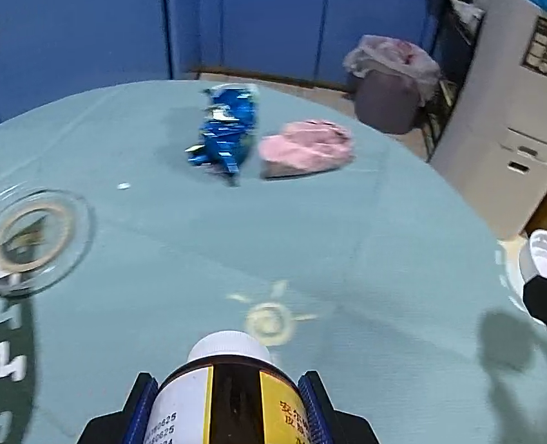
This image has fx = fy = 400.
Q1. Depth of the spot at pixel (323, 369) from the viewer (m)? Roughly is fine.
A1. 0.18 metres

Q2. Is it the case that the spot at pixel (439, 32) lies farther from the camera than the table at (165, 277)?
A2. Yes

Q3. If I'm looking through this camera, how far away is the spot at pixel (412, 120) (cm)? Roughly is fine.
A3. 136 centimetres

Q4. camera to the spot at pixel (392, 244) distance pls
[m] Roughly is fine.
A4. 0.23 metres

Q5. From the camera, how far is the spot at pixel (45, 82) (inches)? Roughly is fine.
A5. 23 inches

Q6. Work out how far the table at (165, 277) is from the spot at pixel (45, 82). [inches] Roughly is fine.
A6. 22 inches

